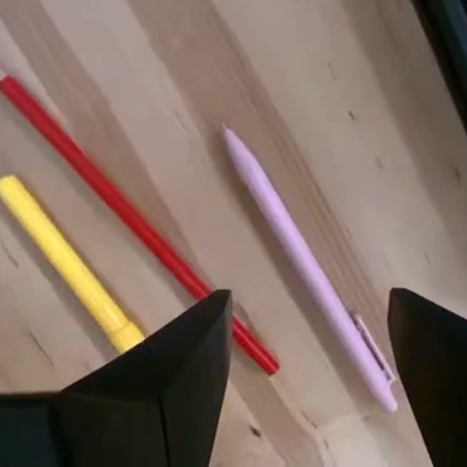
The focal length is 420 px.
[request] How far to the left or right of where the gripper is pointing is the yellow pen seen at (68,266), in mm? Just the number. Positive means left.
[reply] 95
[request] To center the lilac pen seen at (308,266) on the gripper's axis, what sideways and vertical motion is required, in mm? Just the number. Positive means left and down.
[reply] -3, 21
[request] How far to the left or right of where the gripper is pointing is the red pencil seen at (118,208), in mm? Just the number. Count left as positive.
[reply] 74
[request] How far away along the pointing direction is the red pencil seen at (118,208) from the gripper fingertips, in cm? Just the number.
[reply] 6.7
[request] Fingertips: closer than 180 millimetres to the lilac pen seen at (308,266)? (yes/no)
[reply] Yes
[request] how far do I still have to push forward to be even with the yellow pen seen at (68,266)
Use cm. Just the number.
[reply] 5.9
